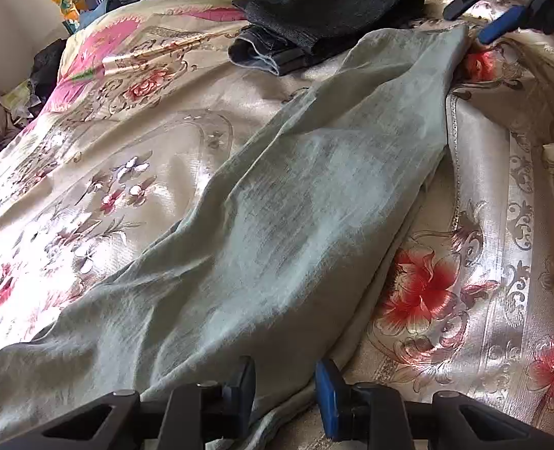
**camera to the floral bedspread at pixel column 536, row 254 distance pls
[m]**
0.145 metres, roughly.

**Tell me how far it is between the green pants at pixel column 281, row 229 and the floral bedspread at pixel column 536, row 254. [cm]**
It's about 15.2 centimetres.

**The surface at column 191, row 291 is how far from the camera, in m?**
About 0.231 metres.

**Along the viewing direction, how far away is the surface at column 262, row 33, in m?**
It's 0.483 metres away.

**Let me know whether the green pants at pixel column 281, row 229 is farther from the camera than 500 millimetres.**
No.

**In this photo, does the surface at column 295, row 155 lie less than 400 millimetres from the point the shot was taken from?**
Yes.

